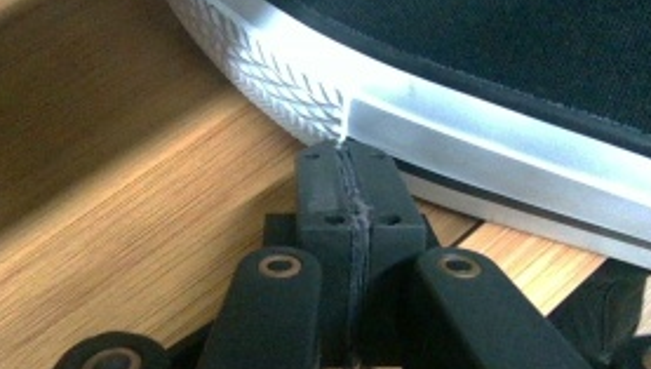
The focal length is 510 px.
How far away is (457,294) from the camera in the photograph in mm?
67

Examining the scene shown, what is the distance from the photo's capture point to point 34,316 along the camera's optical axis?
0.108m

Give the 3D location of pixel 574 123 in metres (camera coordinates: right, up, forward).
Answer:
(0.045, 0.011, 0.094)

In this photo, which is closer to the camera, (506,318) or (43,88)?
(506,318)

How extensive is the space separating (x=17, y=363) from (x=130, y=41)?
9.1 centimetres

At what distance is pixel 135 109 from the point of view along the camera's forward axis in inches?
5.26

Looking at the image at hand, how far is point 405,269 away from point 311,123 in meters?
0.043

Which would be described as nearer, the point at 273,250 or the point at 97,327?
the point at 273,250

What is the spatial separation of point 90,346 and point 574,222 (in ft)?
0.296

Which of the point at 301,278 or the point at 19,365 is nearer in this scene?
the point at 301,278

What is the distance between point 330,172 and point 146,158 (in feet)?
0.189

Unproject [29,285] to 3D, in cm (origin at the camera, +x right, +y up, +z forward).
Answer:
(-6.7, -2.3, 11.2)

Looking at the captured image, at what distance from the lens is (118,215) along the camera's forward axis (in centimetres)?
11.9

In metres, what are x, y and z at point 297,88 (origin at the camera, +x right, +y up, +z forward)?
(-0.006, 0.021, 0.110)

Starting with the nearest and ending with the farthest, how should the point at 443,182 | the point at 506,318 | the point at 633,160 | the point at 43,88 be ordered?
the point at 506,318 < the point at 633,160 < the point at 443,182 < the point at 43,88

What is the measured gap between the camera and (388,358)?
84 millimetres

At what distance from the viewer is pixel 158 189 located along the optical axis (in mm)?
121

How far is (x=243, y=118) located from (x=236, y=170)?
0.015m

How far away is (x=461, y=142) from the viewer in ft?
0.333

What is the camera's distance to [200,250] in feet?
0.371

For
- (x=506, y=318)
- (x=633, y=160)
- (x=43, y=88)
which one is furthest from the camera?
(x=43, y=88)

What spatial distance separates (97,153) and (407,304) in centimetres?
9.1

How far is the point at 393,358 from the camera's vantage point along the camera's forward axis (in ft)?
0.274
